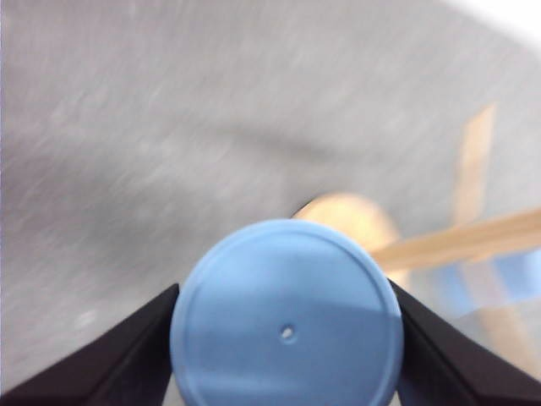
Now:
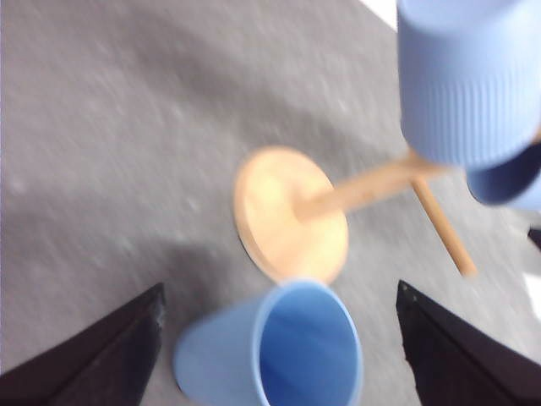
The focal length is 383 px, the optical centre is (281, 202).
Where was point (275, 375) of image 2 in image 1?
out of view
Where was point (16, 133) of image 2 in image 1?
[79, 270]
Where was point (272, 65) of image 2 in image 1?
[311, 106]
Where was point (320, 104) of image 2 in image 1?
[367, 132]
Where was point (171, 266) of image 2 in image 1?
hidden
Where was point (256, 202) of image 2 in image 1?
hidden
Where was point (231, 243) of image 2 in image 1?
hidden
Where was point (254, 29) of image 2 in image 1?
[288, 71]
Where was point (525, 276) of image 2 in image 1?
out of view
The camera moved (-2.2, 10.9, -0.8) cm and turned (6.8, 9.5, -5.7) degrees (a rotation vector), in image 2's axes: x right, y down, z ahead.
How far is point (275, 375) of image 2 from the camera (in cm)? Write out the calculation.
Same point in image 1: out of view, so can't triangulate
Depth ≈ 27.6 cm
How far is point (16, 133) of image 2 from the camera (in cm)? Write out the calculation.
Same point in image 1: (79, 270)
Lens distortion: small
Corrected for the turn = (79, 270) rotated by (-6.8, -9.5, 5.7) degrees = (-28, 302)
Shift in y = 302 - 133 = 169 px
Pixels from centre = 302 - 202 = 100 px
Depth = (focal length · move down - pixels from centre · move ahead) / shift = (383 · 10.9 - 100 · (-0.8)) / 169 = (4174.7 - (-80)) / 169 = 4254.7 / 169 = 25.2 cm
